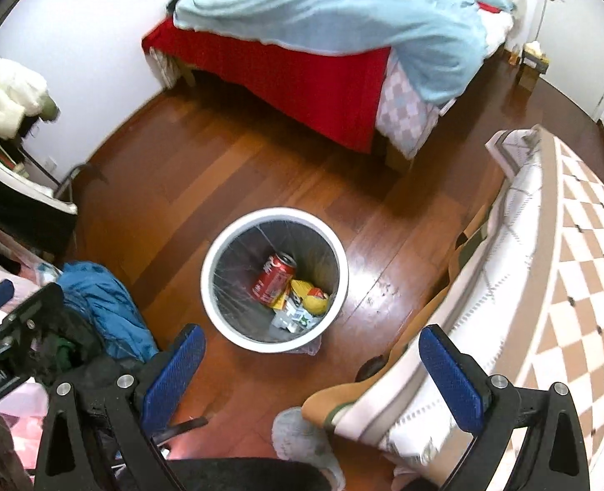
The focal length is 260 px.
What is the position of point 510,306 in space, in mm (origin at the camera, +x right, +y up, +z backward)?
(205, -59, -187)

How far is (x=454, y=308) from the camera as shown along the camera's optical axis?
0.809ft

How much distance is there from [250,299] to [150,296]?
0.435 metres

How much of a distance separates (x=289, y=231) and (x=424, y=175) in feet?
1.829

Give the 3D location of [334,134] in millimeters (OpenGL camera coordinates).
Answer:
(97, 343, -745)

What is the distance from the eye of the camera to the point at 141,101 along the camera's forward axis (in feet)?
3.946

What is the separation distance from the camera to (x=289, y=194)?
0.817 meters

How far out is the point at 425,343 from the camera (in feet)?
0.326

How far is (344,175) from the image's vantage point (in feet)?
2.686

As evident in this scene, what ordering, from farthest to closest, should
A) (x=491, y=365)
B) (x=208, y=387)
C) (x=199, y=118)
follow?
(x=199, y=118)
(x=208, y=387)
(x=491, y=365)

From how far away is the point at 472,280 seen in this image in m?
0.258

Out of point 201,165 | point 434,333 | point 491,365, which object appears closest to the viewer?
point 434,333

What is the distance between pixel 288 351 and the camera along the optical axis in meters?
0.371

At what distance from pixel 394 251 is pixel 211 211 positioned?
0.600 m

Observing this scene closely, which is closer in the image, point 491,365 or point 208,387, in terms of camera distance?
point 491,365

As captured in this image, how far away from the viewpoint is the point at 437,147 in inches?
32.56

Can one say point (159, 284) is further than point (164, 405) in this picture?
Yes

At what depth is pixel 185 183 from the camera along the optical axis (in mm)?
915

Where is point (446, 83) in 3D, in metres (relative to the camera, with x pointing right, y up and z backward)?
(0.276, 0.318, -0.371)

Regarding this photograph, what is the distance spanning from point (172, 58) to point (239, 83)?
731mm

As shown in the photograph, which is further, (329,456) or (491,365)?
(329,456)

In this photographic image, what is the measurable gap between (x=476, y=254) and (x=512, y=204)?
9.8 cm

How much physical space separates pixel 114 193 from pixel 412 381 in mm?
1340
